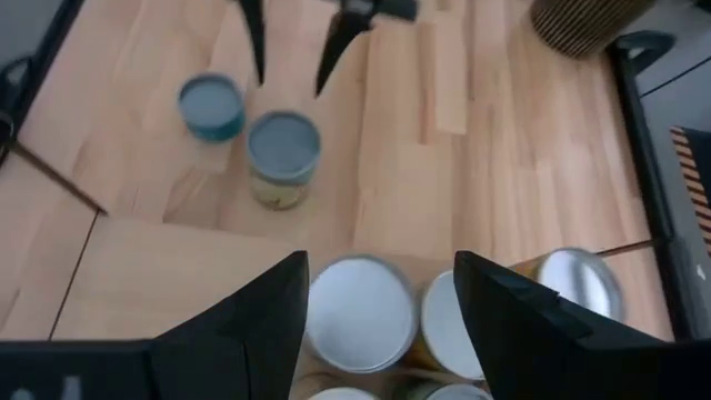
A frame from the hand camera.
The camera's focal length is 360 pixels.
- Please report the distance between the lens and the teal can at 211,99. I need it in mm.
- 367 millimeters
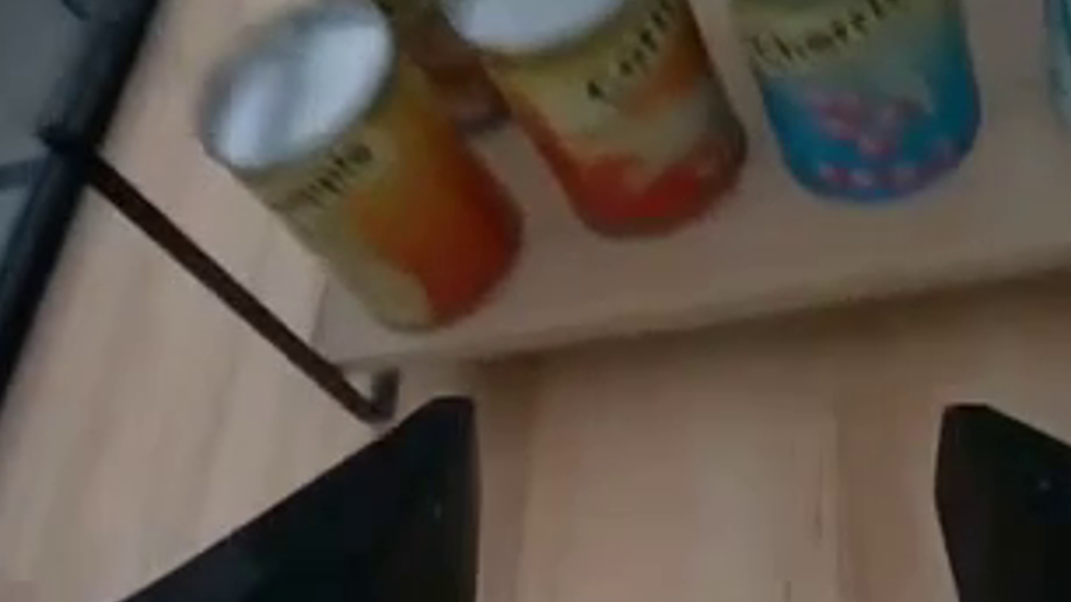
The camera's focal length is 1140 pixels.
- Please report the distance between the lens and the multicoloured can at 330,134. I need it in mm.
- 326 millimeters
